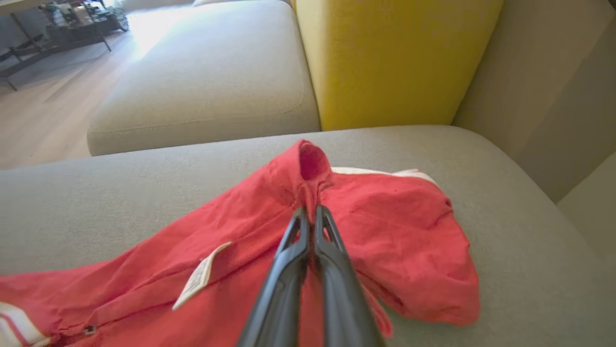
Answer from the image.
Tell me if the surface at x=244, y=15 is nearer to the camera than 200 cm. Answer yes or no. yes
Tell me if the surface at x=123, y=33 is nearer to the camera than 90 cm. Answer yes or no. no
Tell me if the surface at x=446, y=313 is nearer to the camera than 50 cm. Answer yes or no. yes
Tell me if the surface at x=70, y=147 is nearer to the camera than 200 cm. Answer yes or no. yes
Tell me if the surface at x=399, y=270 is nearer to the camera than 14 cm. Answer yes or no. no
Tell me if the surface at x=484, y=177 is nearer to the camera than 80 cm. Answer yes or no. yes
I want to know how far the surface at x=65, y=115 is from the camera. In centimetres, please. roughly 125.3 cm
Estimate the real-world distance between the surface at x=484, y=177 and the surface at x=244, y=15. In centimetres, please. roughly 111.1 cm
